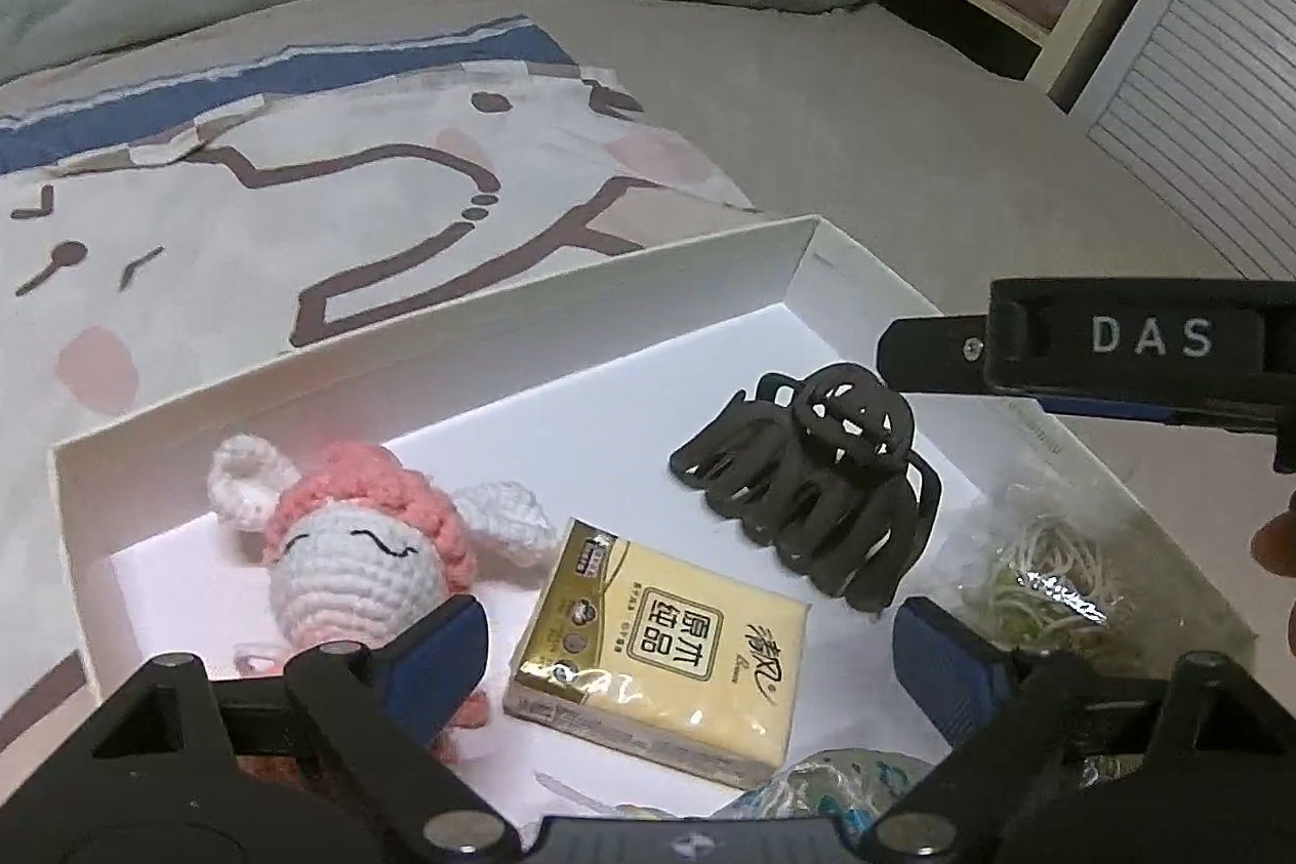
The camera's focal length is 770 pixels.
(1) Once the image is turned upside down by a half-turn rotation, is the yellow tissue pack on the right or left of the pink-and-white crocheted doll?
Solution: left
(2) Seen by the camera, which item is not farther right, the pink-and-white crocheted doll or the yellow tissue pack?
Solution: the pink-and-white crocheted doll
